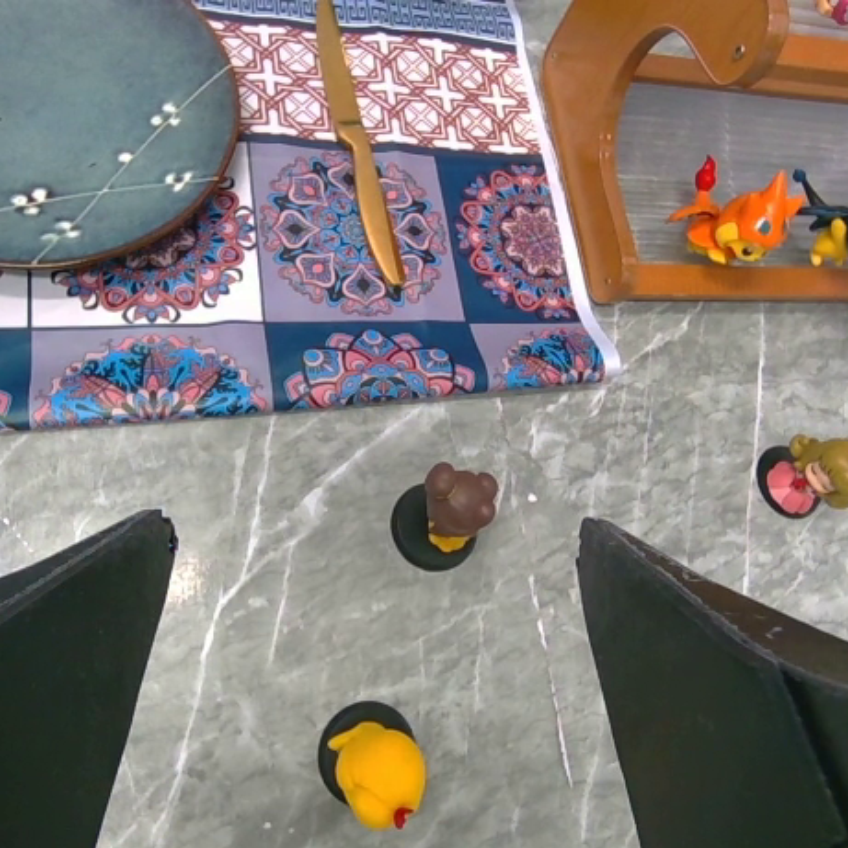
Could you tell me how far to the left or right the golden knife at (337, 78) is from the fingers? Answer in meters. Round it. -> My estimate is 0.04m left.
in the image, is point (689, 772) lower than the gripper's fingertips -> Yes.
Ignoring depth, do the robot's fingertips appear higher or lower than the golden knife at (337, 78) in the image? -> In the image, the robot's fingertips appear lower than the golden knife at (337, 78).
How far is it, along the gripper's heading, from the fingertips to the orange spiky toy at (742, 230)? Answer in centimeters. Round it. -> 27cm or so.
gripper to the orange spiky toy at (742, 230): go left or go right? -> Going by the photo, right.
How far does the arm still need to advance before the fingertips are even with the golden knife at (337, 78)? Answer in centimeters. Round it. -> Approximately 38cm.
